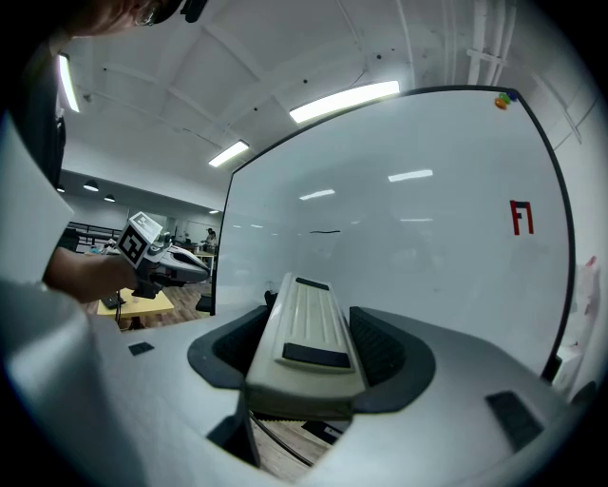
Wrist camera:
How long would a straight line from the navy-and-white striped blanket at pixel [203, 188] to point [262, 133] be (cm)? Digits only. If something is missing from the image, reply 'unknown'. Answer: unknown
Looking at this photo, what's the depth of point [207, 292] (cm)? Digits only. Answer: 314
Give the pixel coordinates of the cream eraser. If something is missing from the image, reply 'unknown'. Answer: [307, 333]
